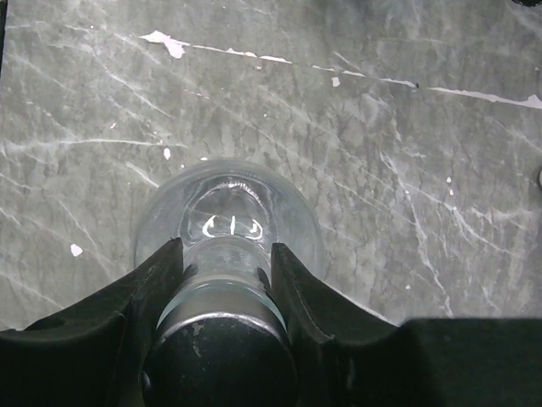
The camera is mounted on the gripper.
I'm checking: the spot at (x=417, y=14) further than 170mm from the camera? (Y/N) Y
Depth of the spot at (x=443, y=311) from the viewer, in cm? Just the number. 34.7
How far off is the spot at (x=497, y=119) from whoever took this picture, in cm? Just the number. 33.2
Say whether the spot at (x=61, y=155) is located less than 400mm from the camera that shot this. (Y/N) Y
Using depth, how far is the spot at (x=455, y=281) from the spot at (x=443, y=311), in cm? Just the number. 2.8
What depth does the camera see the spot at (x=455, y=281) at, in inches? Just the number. 13.6
